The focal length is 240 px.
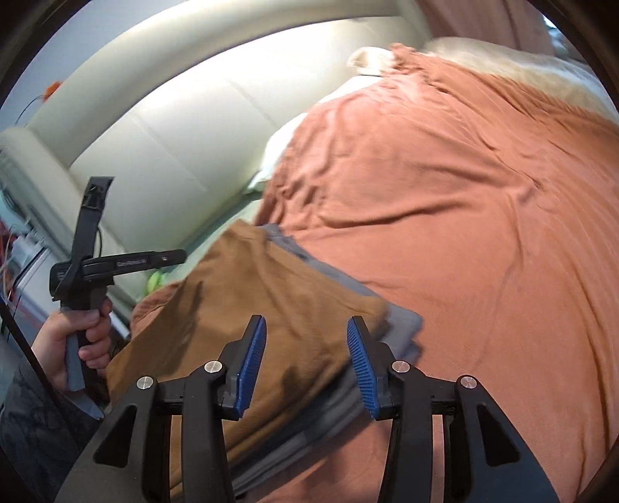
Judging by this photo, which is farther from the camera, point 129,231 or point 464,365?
point 129,231

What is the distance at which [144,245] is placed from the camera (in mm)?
525

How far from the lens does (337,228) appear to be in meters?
0.230

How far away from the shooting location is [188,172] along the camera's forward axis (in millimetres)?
511

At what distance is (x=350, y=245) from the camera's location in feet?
0.662

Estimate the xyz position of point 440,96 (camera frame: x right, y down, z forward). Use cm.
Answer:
(24.3, -29.8, 31.5)

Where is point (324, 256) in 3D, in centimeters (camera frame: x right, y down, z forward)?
(1.6, -0.5, 20.7)

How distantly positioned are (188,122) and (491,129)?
617mm

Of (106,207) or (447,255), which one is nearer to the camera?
(447,255)

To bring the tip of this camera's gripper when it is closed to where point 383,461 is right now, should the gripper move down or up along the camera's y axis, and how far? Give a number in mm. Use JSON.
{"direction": "down", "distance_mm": 61}

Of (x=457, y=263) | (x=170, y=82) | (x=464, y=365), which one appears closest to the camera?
(x=464, y=365)

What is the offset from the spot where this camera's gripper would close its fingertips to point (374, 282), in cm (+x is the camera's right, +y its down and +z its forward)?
(4.7, -2.2, 3.9)

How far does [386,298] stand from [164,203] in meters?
0.557

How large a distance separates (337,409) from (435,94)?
48.8 cm

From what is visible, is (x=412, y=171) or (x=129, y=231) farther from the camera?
(x=129, y=231)

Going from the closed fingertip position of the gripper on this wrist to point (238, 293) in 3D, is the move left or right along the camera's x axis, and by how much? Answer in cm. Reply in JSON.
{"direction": "left", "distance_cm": 6.0}

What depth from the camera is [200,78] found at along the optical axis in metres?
0.441

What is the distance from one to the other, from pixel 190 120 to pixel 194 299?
1.556 feet

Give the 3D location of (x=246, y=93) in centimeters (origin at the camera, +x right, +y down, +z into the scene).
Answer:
(-15.2, -43.1, 50.3)

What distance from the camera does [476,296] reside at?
126mm

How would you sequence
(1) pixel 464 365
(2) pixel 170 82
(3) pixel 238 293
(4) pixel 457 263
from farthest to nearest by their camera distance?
(2) pixel 170 82 > (3) pixel 238 293 > (4) pixel 457 263 > (1) pixel 464 365

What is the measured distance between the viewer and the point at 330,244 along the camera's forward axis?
21.3 centimetres

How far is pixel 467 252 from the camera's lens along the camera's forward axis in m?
0.152

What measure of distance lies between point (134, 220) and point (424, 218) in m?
0.598

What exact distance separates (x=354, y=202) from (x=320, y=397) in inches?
7.24

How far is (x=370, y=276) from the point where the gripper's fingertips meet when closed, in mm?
68

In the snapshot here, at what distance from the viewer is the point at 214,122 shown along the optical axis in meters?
0.492
